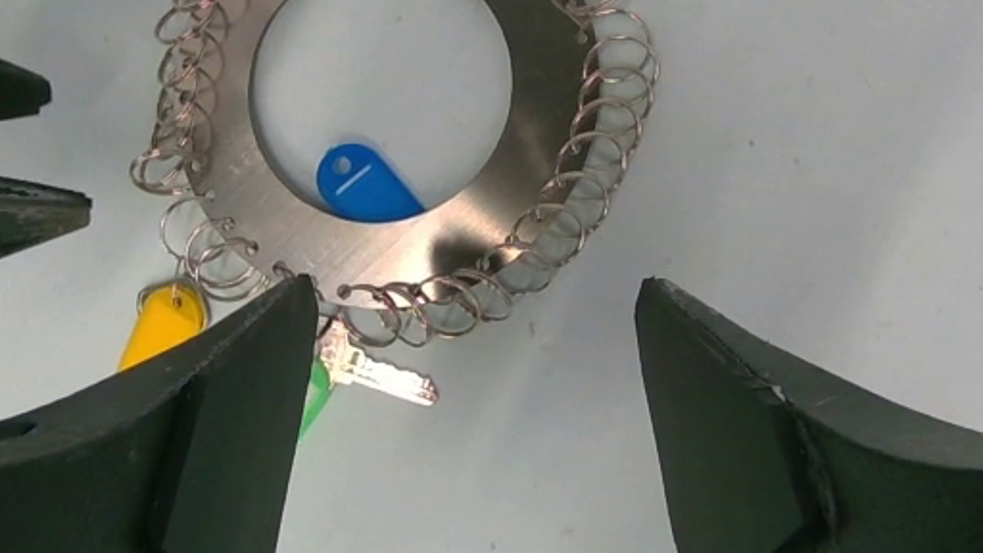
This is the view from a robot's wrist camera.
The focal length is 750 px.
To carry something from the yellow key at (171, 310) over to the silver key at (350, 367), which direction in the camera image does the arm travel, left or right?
Right
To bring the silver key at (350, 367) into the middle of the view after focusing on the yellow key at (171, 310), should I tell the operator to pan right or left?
Right
